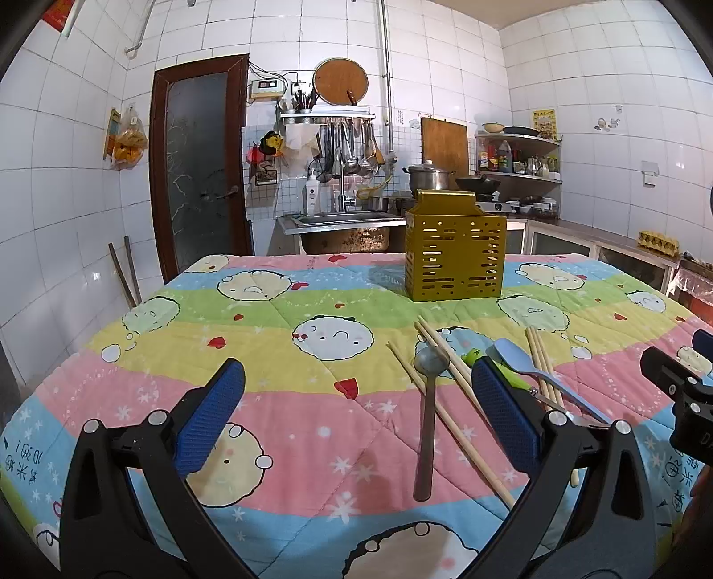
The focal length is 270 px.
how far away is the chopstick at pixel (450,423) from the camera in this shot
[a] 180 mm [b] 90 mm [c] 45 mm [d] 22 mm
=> a
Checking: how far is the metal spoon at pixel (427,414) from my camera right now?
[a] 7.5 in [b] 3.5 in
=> a
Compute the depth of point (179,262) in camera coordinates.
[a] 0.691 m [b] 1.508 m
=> b
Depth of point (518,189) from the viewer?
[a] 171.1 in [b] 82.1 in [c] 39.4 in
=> b
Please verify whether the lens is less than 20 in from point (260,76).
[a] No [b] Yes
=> a
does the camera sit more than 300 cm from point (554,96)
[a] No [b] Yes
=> a
